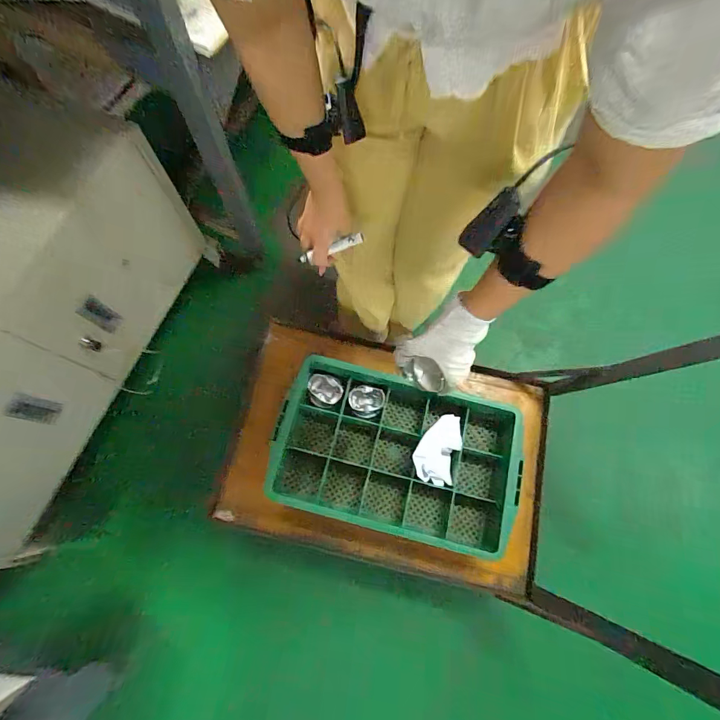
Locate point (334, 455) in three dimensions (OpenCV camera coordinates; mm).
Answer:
(-59, 226, 899)

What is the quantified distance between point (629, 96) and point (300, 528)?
104.1 cm

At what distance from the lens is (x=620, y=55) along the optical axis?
0.207m

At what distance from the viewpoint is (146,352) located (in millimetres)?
1034

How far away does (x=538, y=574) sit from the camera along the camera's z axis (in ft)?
2.728

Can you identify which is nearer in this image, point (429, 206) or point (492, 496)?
point (429, 206)

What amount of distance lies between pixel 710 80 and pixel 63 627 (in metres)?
1.292

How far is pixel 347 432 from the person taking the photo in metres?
0.911

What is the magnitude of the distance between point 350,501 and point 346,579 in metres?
0.255

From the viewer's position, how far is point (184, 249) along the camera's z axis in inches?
41.03

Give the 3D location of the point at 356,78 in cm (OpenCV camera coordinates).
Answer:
(-0.4, -33.6, 45.2)

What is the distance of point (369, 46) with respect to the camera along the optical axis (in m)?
0.413

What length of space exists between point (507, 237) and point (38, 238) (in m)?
0.795

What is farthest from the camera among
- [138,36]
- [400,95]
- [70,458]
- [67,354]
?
[70,458]

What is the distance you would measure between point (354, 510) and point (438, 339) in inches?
20.78

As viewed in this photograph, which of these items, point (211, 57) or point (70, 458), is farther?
point (70, 458)

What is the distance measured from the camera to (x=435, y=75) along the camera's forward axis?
40.4 centimetres

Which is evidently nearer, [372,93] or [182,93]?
[372,93]

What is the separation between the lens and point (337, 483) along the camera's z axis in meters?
0.878

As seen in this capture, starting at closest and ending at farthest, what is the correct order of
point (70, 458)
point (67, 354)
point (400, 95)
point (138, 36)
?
1. point (400, 95)
2. point (138, 36)
3. point (67, 354)
4. point (70, 458)

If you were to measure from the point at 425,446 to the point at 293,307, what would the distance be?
1.768ft

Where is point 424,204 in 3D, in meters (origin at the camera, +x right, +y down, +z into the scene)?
(0.109, -0.264, 0.643)

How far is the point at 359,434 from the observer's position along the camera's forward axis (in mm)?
913
